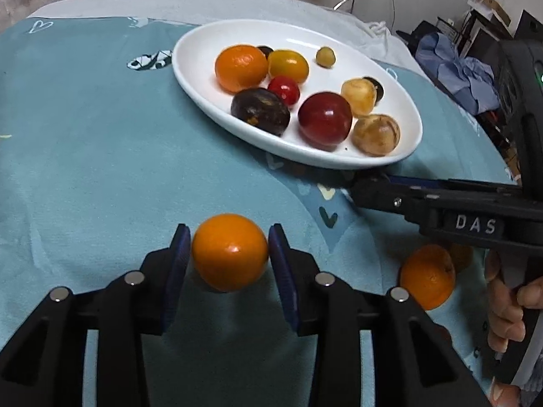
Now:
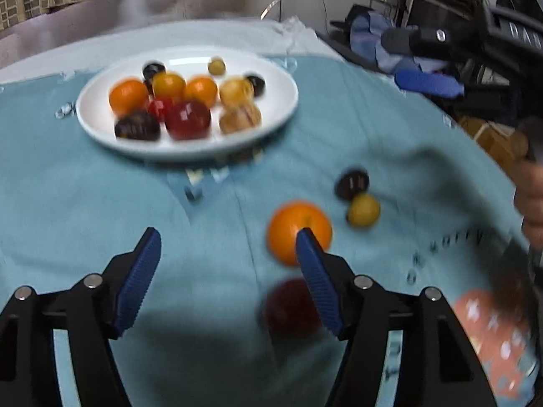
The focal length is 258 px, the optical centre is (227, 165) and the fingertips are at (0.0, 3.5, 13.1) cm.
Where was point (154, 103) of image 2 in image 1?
[278, 84]
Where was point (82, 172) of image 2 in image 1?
[180, 152]
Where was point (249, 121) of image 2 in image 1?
[393, 138]
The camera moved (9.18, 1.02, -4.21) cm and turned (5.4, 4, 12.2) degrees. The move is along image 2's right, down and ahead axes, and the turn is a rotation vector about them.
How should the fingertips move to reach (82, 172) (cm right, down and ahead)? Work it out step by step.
Same point in image 1: (180, 152)
Lens distortion: too large to triangulate
Estimated depth ≈ 21.7 cm
Right of the camera ≈ -13.7 cm
Down from the camera ≈ 0.7 cm
Offset = (right, down, depth) - fingertips = (-13.7, 0.7, 21.7) - (0.0, 3.5, 13.1) = (-13.7, -2.8, 8.6) cm
Between the fingers? no
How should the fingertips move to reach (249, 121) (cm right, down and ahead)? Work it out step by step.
Same point in image 1: (393, 138)
Lens distortion: too large to triangulate
Estimated depth ≈ 22.1 cm
Right of the camera = (x - centre x) × depth / focal length = (249 - 227) × 22.1 / 258 = 1.9 cm
Down from the camera = (y - centre y) × depth / focal length = (121 - 165) × 22.1 / 258 = -3.8 cm
Offset = (right, down, depth) - fingertips = (1.9, -3.8, 22.1) - (0.0, 3.5, 13.1) = (1.9, -7.3, 9.0) cm
Between the fingers? no
